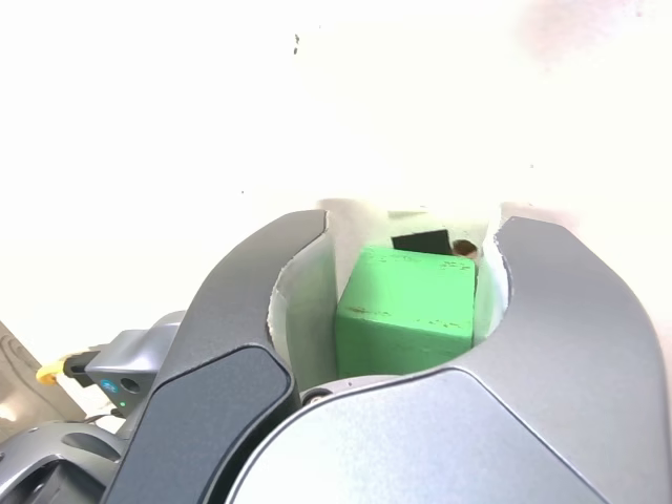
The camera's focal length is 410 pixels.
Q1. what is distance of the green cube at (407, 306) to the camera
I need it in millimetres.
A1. 112 mm

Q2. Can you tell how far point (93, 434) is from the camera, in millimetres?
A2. 147 mm

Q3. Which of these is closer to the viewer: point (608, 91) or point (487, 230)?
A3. point (608, 91)

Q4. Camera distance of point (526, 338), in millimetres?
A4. 66 mm

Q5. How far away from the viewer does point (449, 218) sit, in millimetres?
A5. 138 mm

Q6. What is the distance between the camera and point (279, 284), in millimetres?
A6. 87 mm

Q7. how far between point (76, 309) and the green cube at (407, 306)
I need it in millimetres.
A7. 210 mm

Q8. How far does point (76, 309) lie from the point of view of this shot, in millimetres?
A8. 235 mm

